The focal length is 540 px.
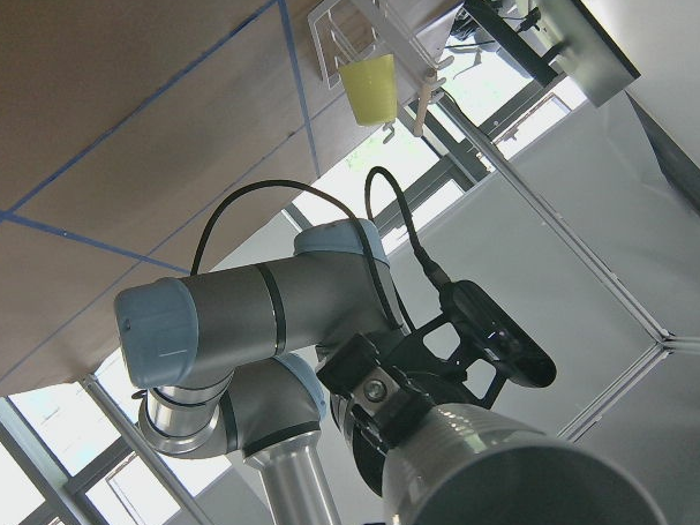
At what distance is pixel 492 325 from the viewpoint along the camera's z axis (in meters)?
0.36

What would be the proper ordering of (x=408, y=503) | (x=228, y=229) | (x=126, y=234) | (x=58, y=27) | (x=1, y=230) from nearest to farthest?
(x=408, y=503)
(x=58, y=27)
(x=1, y=230)
(x=126, y=234)
(x=228, y=229)

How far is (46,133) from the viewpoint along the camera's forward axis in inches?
20.91

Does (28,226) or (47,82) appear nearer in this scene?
(47,82)

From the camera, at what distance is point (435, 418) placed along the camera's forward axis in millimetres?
197

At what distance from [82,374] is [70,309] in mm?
452

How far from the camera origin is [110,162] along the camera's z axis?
2.148 feet

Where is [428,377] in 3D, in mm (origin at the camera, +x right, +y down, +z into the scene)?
(53, 78, 361)

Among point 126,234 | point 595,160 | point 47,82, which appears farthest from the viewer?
point 595,160

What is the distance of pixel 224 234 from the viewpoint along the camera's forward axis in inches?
48.30

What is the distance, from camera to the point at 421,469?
0.539 feet

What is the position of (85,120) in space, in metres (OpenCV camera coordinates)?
(-0.273, -0.147, 0.557)

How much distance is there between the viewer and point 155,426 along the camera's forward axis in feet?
1.78

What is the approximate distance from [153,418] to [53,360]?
0.69m

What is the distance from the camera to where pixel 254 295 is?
42.5 cm

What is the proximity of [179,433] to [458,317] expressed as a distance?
1.096 feet

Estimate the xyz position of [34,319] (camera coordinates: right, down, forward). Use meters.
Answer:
(-0.508, 0.091, 0.863)

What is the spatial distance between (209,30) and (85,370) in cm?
103.0

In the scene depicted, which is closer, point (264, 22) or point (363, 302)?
point (363, 302)

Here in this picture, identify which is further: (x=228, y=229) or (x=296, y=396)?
(x=228, y=229)

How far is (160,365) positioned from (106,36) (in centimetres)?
30.3

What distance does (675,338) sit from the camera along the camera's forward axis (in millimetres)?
1326

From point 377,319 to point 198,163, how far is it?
1.604ft
